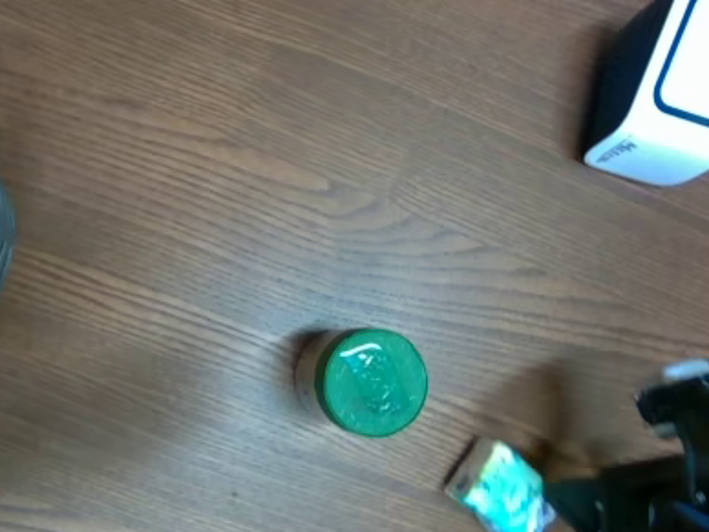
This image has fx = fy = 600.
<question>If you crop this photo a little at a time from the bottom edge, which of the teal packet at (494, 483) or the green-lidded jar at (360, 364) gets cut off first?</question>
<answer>the teal packet</answer>
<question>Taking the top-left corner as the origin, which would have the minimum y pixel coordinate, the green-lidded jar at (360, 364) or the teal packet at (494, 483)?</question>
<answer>the green-lidded jar</answer>
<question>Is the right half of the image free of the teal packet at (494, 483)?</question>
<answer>no</answer>
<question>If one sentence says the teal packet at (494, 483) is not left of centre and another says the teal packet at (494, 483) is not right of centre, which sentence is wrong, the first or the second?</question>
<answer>the second</answer>
